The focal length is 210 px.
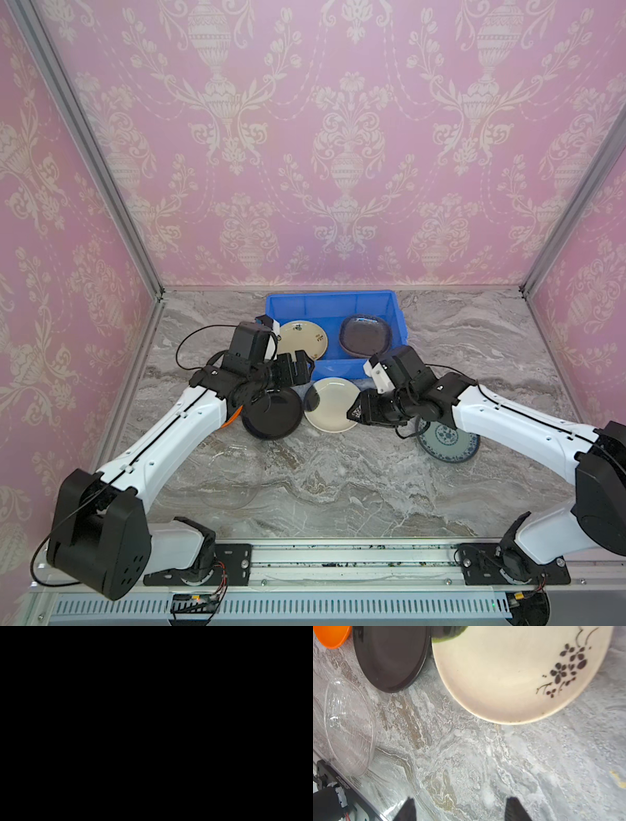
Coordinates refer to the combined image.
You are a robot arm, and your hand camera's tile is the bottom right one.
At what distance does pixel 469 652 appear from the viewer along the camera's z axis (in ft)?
0.664

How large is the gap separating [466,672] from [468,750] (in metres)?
0.079

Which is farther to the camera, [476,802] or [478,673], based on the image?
[476,802]

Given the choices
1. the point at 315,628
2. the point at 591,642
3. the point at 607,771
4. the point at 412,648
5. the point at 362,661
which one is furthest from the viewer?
the point at 315,628

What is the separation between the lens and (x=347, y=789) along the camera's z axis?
40.3cm

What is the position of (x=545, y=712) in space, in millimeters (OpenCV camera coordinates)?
(57, -9, 164)

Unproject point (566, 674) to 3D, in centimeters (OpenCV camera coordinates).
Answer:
(7.2, -3.5, 15.9)

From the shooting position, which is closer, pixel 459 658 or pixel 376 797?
pixel 459 658

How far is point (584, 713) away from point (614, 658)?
4.2 cm

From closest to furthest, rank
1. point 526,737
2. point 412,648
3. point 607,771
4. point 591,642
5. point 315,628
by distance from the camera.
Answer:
point 591,642, point 607,771, point 526,737, point 412,648, point 315,628

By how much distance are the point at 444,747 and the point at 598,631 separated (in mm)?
183

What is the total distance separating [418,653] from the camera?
23.0 cm

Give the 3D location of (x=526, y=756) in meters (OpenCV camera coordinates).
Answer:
(0.051, 0.026, 0.201)

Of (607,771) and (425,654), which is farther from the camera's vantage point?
(425,654)

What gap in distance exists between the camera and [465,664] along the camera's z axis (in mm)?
206

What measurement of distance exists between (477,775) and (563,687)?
4.90 inches

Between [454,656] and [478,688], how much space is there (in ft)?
0.132

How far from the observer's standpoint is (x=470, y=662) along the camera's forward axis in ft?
0.669

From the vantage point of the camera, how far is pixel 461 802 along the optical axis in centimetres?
25.7

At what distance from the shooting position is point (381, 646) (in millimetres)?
263

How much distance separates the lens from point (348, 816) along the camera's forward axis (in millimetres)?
403

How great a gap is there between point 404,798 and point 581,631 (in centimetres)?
29.1

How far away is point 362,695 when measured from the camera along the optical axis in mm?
325
